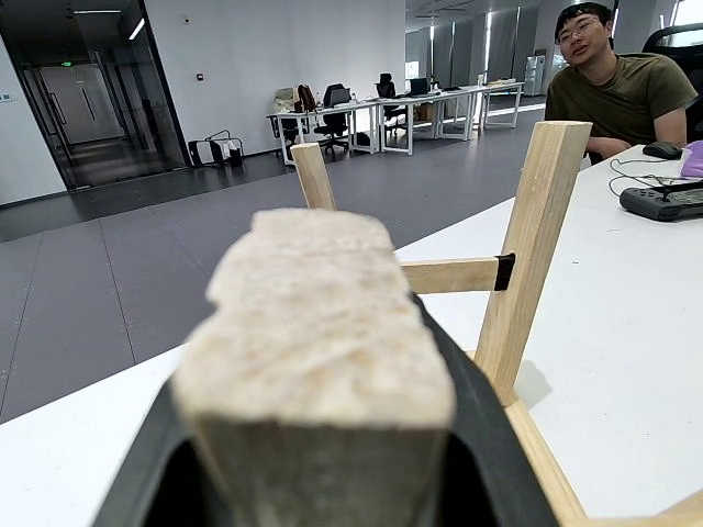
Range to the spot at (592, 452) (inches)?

10.3

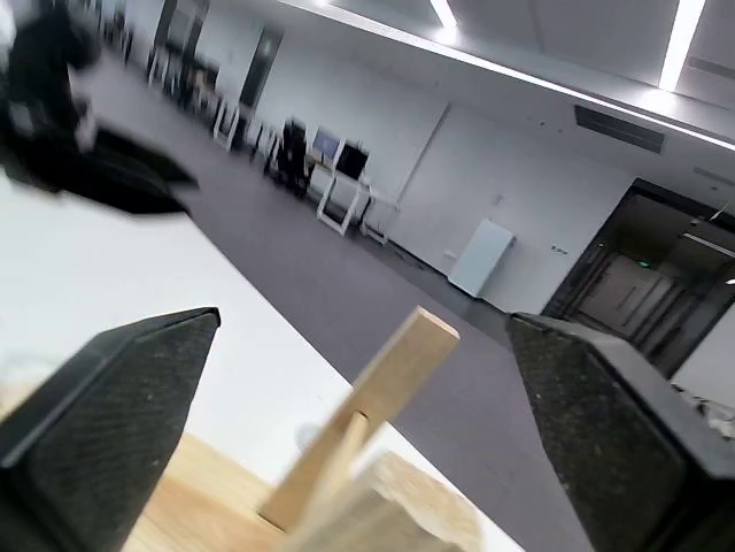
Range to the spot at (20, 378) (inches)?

11.1

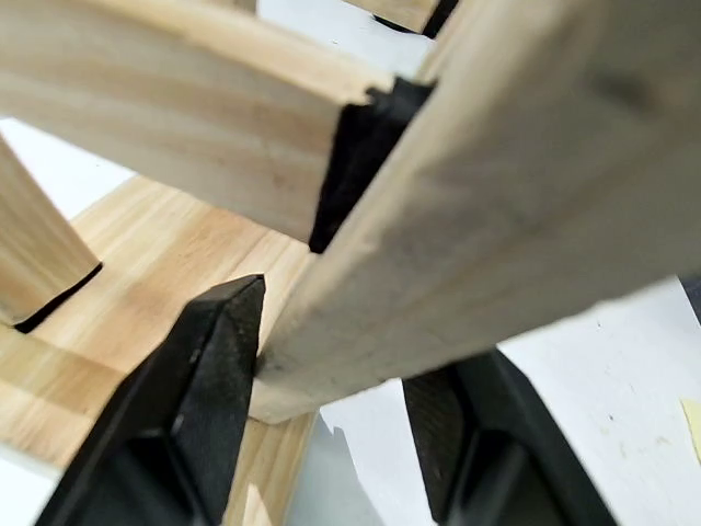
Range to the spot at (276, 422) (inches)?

5.4

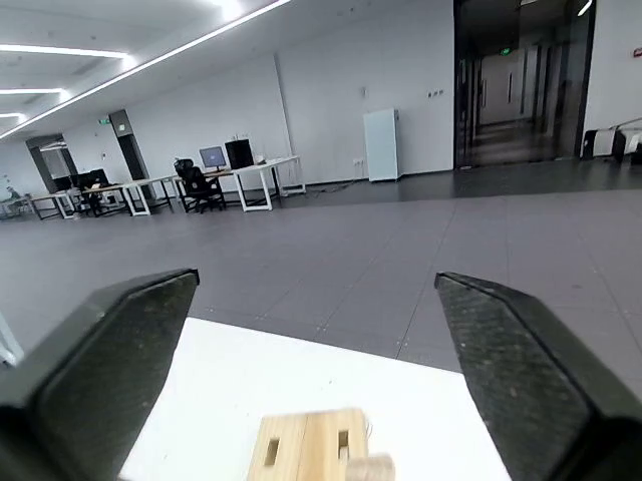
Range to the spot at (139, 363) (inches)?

2.8

